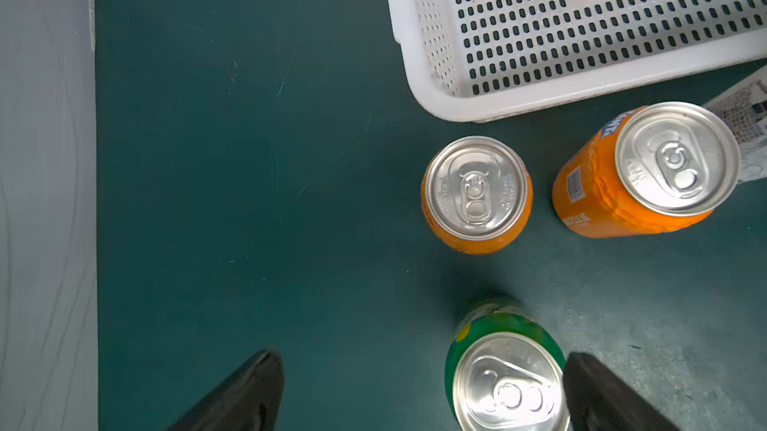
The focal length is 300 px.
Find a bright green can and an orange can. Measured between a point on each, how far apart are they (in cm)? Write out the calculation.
Bright green can: pixel (504, 360), depth ≈ 14.4 cm
Orange can: pixel (648, 178), depth ≈ 14.8 cm
Offset in the image plane ≈ 10.8 cm
Depth offset = 14.8 − 14.4 = 0.4 cm
Distance = √(offset in the image plane² + depth offset²) = √(10.8² + 0.4²) = 10.8 cm
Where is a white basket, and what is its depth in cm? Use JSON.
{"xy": [677, 6], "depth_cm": 26.3}
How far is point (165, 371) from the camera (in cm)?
29.9
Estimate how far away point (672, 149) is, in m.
0.15
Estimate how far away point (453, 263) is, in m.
0.27
